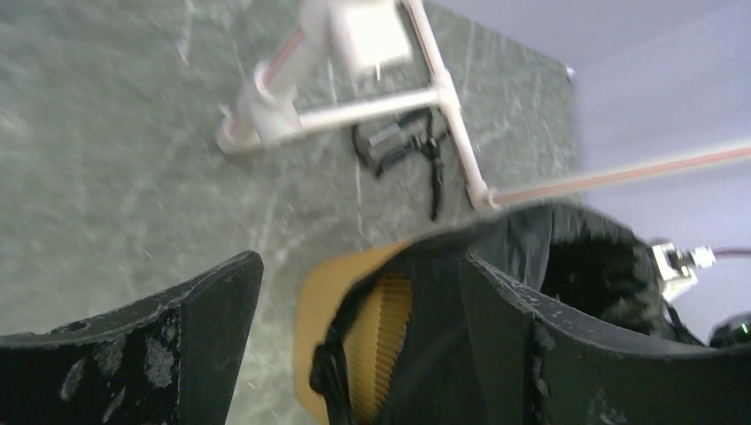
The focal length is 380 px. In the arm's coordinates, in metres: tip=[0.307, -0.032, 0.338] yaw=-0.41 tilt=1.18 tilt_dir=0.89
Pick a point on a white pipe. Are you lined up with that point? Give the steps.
White pipe: at (733, 152)
Where the gripper would land if lowered vertically: (207, 282)
Offset right in the image ≈ 0.410 m
Offset up in the image ≈ 0.127 m
Image right, in the arm's axes = (cos(yaw), sin(yaw)) = (cos(-0.41), sin(-0.41)) = (0.917, -0.399)
Image up, in the arm's axes = (-sin(yaw), cos(yaw)) = (0.399, 0.917)
Move = offset right · image right + offset up · image up = 0.410 · (0.917, -0.399) + 0.127 · (0.399, 0.917) = (0.427, -0.047) m
Target = tip + move = (0.307, -0.032) + (0.427, -0.047) = (0.734, -0.079) m
Length of the move = √(0.427² + (-0.047)²) = 0.430 m
Lined up (within 0.02 m)? 0.430 ≥ 0.02, so no
